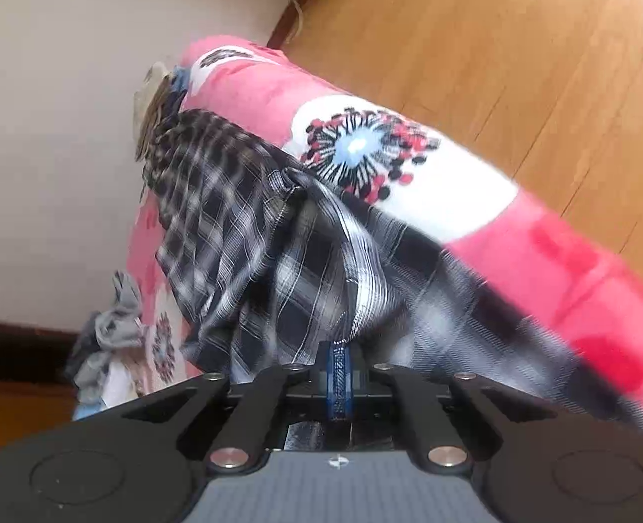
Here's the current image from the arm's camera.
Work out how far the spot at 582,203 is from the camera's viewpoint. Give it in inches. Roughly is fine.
about 22 in
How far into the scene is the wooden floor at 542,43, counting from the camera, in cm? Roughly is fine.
about 60 cm
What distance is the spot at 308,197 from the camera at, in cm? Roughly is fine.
about 29 cm
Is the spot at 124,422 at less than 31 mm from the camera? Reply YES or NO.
NO
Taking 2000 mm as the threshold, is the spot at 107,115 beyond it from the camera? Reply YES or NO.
NO
